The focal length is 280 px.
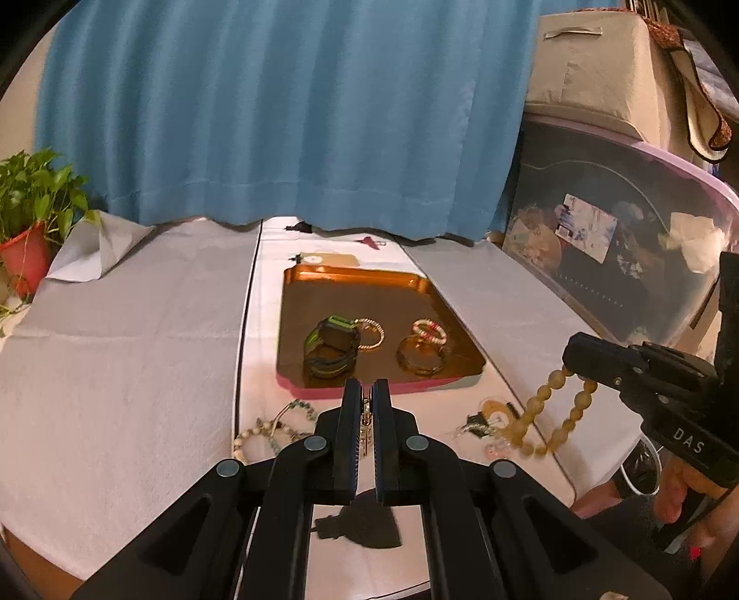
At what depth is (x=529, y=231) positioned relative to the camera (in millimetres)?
679

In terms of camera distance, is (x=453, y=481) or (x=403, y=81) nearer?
(x=453, y=481)

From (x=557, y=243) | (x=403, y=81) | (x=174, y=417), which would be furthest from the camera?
(x=557, y=243)

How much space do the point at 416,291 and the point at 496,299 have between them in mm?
168

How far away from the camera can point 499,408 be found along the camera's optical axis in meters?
0.302

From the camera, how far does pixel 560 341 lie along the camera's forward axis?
43.5 cm

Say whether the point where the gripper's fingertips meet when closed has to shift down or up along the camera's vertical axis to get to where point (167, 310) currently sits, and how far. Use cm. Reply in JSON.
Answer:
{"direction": "up", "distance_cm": 3.9}

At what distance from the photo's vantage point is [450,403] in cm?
30.1

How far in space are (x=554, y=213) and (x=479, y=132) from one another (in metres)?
0.276

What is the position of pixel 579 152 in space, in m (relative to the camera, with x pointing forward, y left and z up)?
(0.441, -0.494, 0.374)

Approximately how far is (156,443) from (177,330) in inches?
6.55

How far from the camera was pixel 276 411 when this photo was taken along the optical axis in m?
0.257

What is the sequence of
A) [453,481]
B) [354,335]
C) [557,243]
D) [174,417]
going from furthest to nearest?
[557,243] > [354,335] > [174,417] > [453,481]

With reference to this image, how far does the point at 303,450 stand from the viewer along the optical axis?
3.06 inches

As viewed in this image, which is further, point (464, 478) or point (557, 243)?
point (557, 243)

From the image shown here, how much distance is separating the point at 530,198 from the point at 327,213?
55.2cm

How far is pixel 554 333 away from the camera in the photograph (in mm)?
455

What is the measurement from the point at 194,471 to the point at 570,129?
890mm

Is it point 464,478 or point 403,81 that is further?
point 403,81

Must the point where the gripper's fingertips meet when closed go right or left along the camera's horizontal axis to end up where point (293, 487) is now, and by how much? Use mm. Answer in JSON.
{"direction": "left", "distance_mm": 19}

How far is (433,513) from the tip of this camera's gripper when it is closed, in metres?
0.078

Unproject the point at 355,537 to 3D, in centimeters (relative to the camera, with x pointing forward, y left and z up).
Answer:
(17.0, 0.9, -17.3)

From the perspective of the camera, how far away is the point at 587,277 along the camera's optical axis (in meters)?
0.505

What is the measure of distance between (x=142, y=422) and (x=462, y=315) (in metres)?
0.472

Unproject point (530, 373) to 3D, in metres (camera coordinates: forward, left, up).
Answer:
(0.361, -0.239, -0.087)

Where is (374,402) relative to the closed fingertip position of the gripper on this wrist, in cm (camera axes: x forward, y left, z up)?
(-2.6, -0.3, 0.1)

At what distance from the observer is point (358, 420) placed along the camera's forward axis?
0.094 metres
